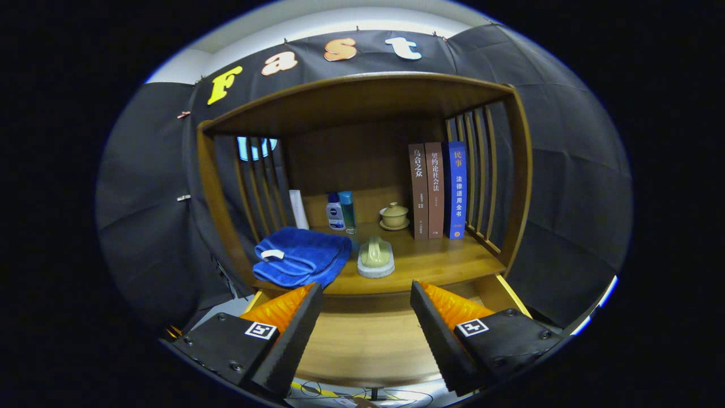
<question>Does the spot at pixel (495, 132) lie farther from the camera than the saucer at (400, 228)?
A: No
B: Yes</question>
<answer>B</answer>
<question>Does the white tube at (298, 208) lie farther from the camera than the drawer at (368, 339)?
A: No
B: Yes</question>
<answer>B</answer>
<question>Does the spot at pixel (302, 221) lie farther from the camera than the folded blue towel at (303, 258)?
A: Yes
B: No</question>
<answer>A</answer>
<question>Does the spot at pixel (411, 80) lie farther from the camera than the spot at pixel (340, 206)?
A: No
B: Yes</question>
<answer>A</answer>
<question>Does the spot at pixel (434, 304) lie farther from the camera than the spot at pixel (234, 181)?
A: Yes
B: No</question>
<answer>B</answer>
